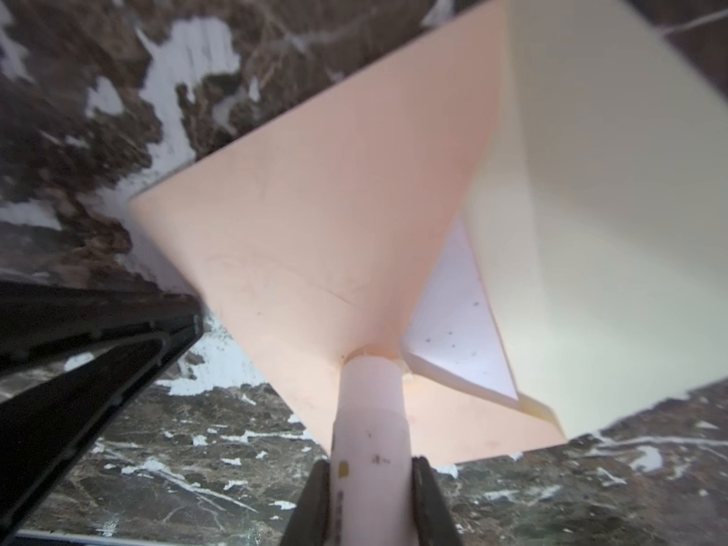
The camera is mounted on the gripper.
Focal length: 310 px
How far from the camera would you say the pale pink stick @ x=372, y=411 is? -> Somewhere near 9.2 cm.
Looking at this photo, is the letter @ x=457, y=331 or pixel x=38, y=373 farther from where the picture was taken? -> Pixel x=38, y=373 lies farther out.
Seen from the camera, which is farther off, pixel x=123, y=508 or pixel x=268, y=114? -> I think pixel x=123, y=508.
